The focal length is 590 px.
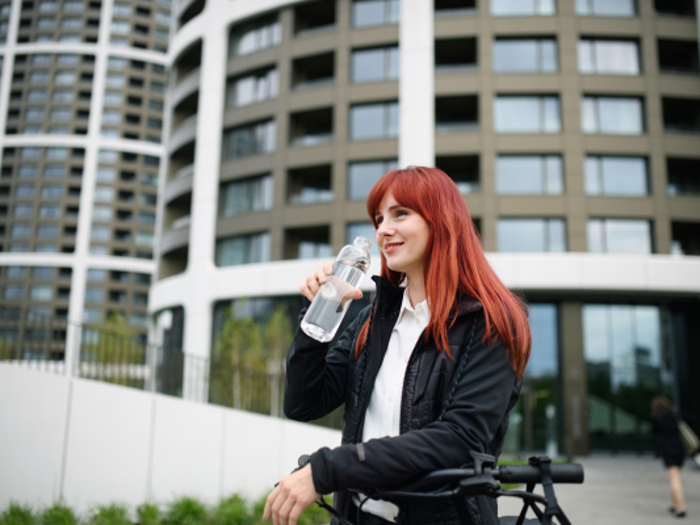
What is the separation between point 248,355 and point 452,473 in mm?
24335

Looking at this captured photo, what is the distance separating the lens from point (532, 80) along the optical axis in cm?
2536

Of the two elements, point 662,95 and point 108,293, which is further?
point 108,293

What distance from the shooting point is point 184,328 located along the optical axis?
28.3m

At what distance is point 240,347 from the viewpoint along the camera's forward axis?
25.3 meters

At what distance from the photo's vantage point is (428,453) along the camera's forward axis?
151cm

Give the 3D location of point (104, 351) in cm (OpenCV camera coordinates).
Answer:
(-423, 153, 1014)

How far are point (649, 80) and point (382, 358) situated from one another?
2776 cm

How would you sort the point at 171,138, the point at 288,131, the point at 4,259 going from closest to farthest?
the point at 288,131, the point at 171,138, the point at 4,259

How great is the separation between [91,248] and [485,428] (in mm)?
68659

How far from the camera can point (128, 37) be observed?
64.6 m

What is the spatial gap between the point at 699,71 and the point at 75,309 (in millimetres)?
54014

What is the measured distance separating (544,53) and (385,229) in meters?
27.1

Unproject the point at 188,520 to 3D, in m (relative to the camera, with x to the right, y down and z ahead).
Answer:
(-2.37, 3.79, 8.65)

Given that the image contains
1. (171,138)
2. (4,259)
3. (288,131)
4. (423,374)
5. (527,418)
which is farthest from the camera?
(4,259)

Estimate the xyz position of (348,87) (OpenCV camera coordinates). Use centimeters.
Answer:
(-6, -806, 2703)

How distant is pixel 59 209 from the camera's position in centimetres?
6120

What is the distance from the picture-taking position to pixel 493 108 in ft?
83.3

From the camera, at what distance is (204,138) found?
29.3 m

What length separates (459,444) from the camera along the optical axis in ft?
5.13

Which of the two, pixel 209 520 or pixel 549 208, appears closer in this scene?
pixel 209 520

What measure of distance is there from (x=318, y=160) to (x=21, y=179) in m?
44.1
